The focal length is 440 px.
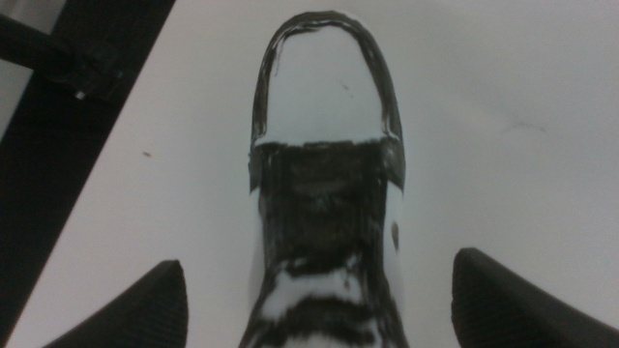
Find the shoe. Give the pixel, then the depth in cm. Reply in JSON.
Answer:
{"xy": [324, 193], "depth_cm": 11.1}

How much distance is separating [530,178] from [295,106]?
97 mm

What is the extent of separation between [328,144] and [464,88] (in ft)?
0.255

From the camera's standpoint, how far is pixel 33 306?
0.589 ft

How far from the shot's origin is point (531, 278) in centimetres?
16.4

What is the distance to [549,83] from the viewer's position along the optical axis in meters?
0.166

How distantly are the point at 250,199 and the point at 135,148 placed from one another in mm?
51

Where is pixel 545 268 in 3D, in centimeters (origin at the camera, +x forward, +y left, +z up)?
(16.4, -8.6, -3.4)

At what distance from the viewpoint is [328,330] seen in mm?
97

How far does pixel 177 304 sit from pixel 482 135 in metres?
0.123

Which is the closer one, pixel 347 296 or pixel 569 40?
pixel 347 296

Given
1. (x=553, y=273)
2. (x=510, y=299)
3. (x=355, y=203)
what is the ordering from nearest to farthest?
(x=510, y=299), (x=355, y=203), (x=553, y=273)

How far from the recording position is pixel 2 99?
0.234 metres

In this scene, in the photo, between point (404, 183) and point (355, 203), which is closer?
point (355, 203)

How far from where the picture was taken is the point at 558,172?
16.4 cm

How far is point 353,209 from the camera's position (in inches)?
4.32

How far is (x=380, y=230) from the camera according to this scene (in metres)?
0.113

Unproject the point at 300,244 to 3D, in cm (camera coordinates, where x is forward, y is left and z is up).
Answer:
(10.7, 0.3, -1.7)
